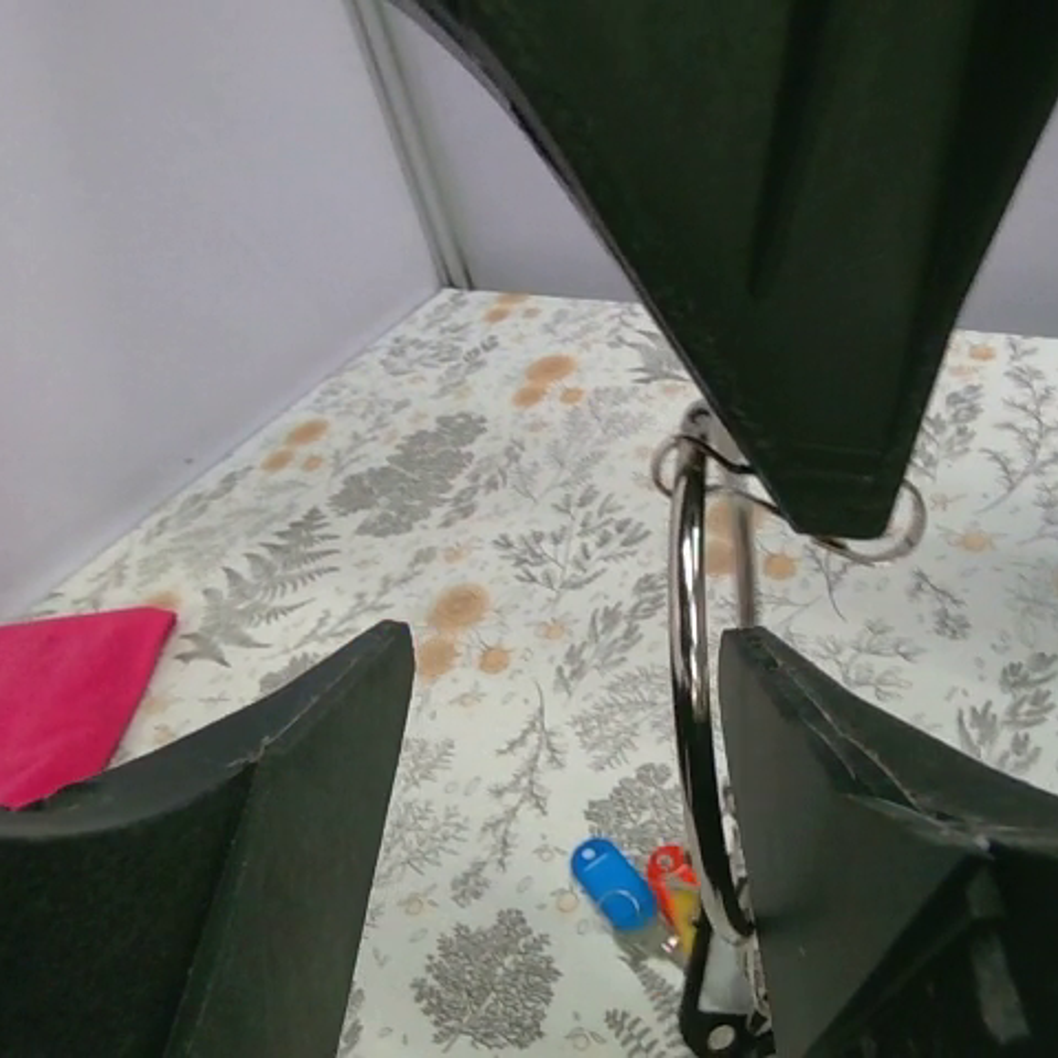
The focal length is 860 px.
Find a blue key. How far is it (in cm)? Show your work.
Position in the image: (605, 871)
Endpoints: (581, 844), (644, 923)
Size in the image = √((644 − 581)² + (923 − 844)²) = 101 px
Actual size ≈ 4.6 cm
Distance from the camera = focal length × actual size ÷ size in the image = 860 × 4.6 ÷ 101 = 39.2 cm
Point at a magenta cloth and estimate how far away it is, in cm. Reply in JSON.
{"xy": [7, 715], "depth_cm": 52.3}
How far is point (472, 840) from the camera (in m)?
0.408
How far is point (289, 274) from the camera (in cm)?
79.9
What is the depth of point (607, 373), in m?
0.707
